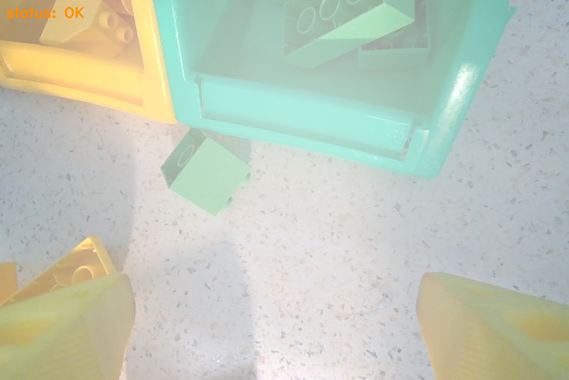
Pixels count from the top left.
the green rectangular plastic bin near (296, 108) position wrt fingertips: right by 1 cm; up by 2 cm; forward by 8 cm
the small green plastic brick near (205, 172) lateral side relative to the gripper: left
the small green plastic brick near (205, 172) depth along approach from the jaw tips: 9 cm
